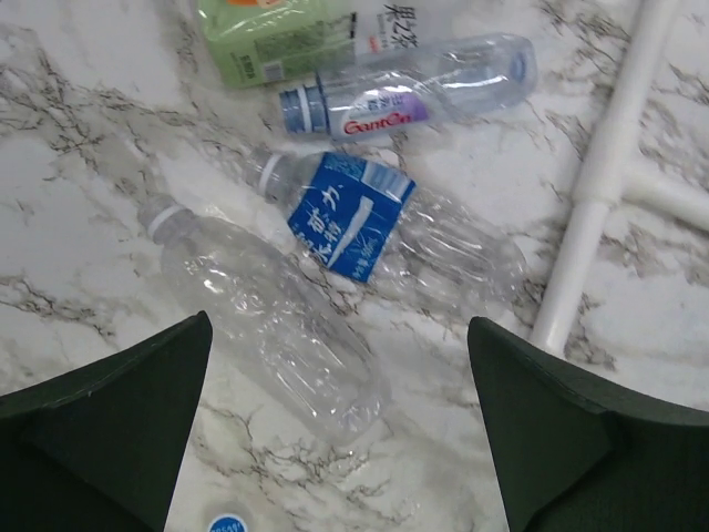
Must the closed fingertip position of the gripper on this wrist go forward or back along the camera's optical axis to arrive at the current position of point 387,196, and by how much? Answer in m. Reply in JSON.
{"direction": "forward", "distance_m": 0.148}

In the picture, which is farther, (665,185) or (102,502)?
(665,185)

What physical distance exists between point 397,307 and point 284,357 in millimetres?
94

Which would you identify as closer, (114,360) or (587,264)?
(114,360)

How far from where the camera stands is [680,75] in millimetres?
371

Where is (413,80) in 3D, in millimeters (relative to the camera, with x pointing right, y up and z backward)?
(38, 131, -296)

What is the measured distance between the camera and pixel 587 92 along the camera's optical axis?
1.181ft

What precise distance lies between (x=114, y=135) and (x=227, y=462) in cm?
25.6

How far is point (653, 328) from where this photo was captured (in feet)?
1.186

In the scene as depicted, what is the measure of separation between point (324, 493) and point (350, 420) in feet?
0.193

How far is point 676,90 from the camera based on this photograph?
0.370 m

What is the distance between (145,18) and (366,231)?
232 millimetres

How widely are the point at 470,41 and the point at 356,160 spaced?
0.119 meters

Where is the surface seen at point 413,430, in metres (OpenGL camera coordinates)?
(0.043, -0.124, -0.337)

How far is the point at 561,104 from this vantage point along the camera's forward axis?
35.7 cm

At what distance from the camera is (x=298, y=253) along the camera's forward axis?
13.03 inches

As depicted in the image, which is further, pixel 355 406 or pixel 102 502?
pixel 355 406

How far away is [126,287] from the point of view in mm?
317

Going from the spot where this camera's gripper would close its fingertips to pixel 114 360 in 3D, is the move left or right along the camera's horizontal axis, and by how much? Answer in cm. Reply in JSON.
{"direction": "left", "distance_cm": 5.1}

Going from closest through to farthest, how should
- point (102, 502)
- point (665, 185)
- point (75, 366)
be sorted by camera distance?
point (102, 502), point (75, 366), point (665, 185)

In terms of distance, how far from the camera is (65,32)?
316 millimetres

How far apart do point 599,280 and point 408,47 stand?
9.45 inches

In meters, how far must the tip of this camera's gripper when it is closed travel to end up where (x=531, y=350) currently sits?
0.064

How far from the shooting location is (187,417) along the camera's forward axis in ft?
0.426

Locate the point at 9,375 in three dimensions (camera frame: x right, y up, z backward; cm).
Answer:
(-24.9, -7.4, -30.7)

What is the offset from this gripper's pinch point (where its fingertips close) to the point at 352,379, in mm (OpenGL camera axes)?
(3, -64, -184)

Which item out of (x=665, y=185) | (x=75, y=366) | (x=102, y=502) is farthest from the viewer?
(x=665, y=185)
